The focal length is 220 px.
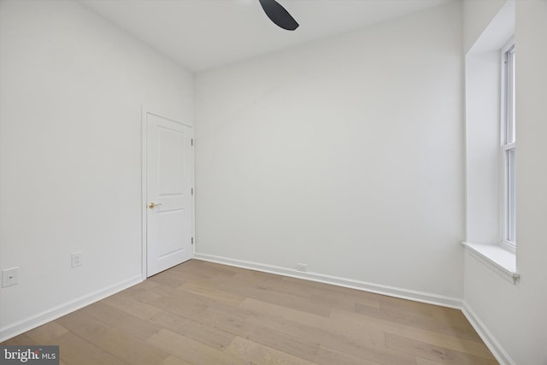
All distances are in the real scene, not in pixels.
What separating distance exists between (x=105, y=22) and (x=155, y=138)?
126 centimetres

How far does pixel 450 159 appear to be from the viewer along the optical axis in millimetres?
2094

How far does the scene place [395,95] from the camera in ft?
7.51

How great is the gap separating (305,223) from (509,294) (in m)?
1.73

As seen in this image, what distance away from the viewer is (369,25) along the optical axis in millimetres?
2393

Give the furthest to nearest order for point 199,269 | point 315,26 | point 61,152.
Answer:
point 199,269 → point 315,26 → point 61,152

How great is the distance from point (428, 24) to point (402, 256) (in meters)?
2.36

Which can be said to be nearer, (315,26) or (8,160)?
(8,160)

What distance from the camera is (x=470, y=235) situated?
6.43 feet

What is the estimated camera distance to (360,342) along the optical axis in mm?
1617

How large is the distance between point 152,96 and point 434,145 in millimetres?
3298

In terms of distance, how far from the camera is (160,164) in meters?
2.88

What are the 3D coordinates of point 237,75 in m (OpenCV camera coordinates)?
(-0.52, -1.53, 3.12)

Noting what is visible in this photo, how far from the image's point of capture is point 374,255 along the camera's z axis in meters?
2.37

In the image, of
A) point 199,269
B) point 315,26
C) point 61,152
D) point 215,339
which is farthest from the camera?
point 199,269

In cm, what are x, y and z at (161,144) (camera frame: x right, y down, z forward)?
(-149, -51, 289)

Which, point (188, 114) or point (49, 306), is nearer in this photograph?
point (49, 306)

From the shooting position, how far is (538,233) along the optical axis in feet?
3.79

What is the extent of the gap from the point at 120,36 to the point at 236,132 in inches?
65.4

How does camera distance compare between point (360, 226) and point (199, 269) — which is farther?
point (199, 269)

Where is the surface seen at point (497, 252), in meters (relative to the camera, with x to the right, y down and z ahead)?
(1.75, 0.55, 1.71)

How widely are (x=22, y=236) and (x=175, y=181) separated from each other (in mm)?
1547

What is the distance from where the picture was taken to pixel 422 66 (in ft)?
7.17
